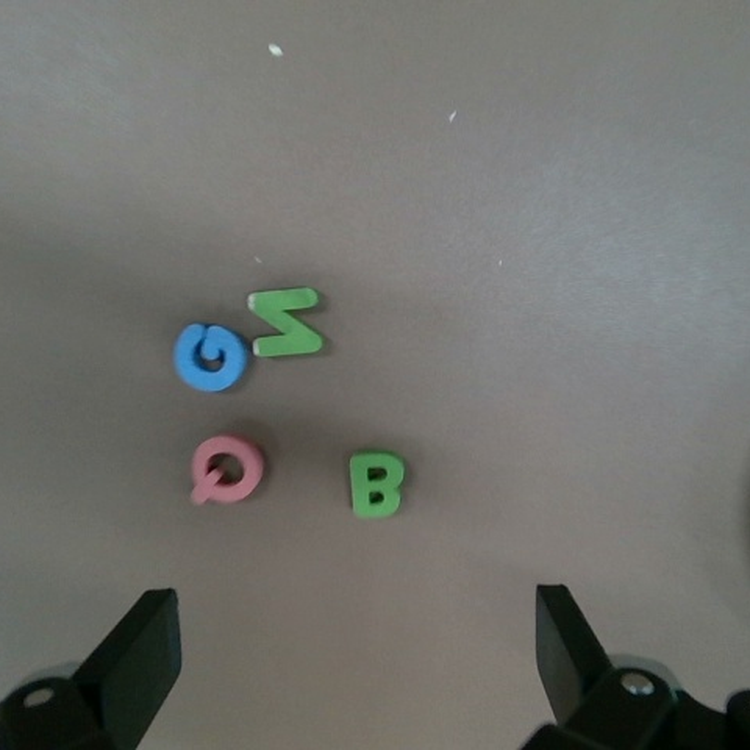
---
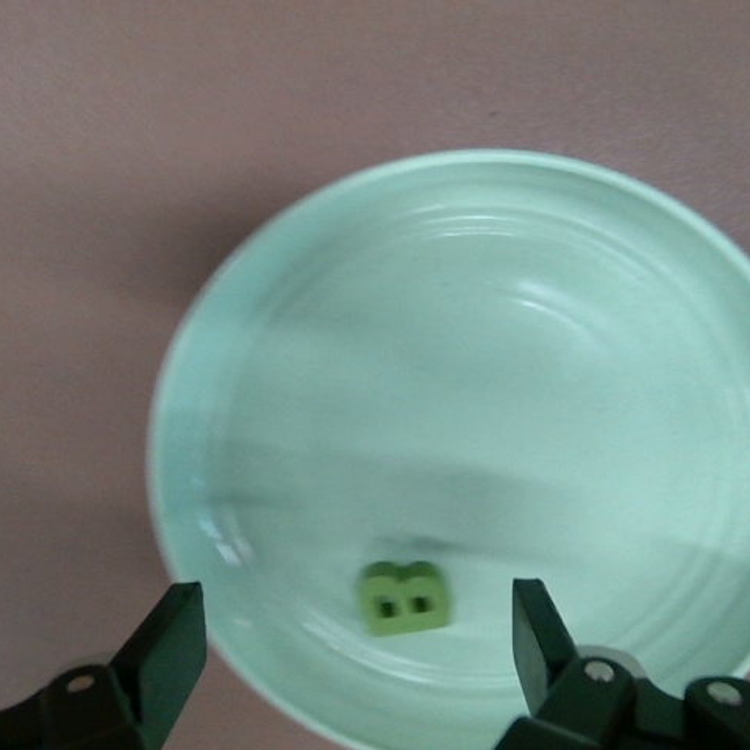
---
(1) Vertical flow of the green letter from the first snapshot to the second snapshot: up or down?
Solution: Down.
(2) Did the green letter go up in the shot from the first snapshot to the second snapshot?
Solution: No.
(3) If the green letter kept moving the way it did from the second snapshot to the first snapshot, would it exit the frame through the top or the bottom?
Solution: The top.
